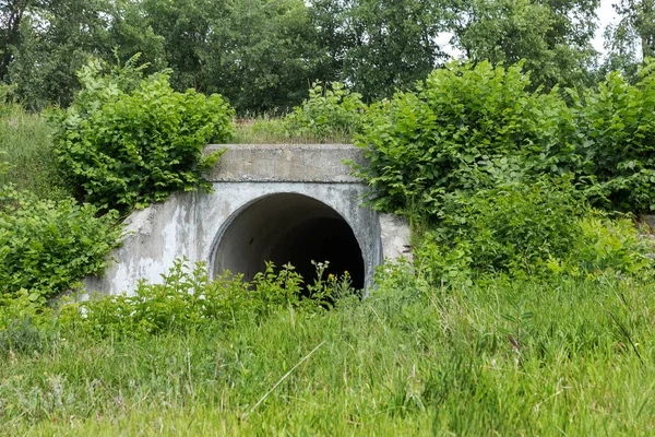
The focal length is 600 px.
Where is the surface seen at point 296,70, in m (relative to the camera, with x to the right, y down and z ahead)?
(-1.25, -5.95, 24.12)

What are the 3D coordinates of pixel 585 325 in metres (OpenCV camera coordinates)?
(1.49, 0.61, 3.46)

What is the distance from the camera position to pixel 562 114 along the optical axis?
708cm

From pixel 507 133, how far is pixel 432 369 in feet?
17.0

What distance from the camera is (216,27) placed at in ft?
78.2

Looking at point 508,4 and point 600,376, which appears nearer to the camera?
point 600,376

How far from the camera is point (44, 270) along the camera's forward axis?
23.2ft

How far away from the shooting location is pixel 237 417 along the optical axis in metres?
2.63

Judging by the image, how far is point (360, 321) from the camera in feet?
13.5

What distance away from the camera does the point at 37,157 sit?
9.07m

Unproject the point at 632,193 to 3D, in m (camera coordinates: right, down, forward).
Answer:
(3.36, -0.27, 6.61)

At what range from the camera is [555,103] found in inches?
299

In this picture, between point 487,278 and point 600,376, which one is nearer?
point 600,376

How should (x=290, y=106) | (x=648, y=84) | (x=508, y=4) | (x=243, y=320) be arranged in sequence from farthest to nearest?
1. (x=290, y=106)
2. (x=508, y=4)
3. (x=648, y=84)
4. (x=243, y=320)

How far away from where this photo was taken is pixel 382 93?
2142 centimetres

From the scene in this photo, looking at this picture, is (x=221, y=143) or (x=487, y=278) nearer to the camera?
(x=487, y=278)

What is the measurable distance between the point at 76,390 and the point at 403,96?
5.48m

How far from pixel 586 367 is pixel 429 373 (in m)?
0.82

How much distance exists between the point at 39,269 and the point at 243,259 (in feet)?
11.8

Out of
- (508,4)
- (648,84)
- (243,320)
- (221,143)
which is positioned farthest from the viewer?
(508,4)

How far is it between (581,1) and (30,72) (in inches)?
826

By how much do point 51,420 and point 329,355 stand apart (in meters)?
1.51

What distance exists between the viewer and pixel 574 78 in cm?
2158
